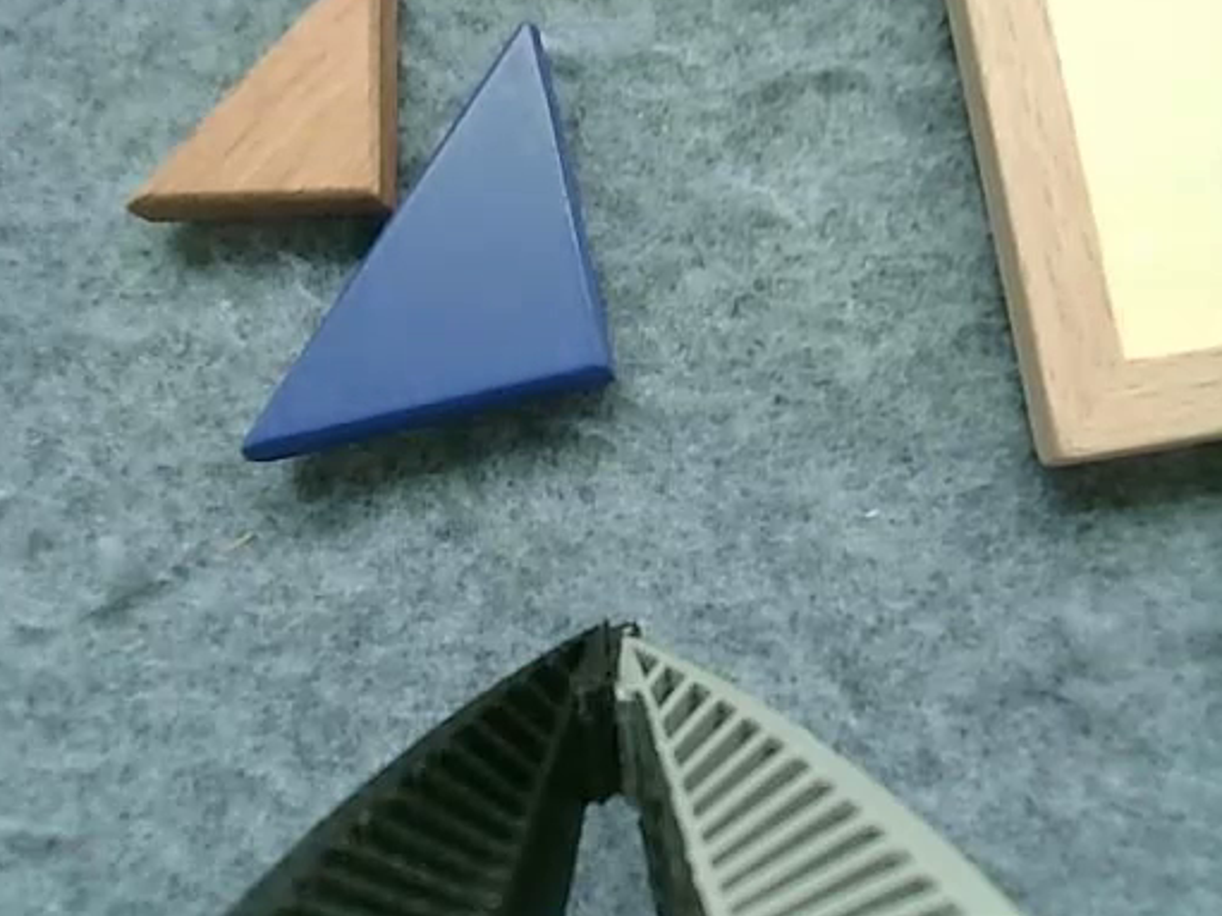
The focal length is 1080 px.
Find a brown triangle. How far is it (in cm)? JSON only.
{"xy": [295, 120], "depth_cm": 13.7}
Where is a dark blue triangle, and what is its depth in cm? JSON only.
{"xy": [450, 285], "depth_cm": 13.4}
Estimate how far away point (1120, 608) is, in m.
0.131
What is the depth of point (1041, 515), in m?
0.133
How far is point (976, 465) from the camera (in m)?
0.134
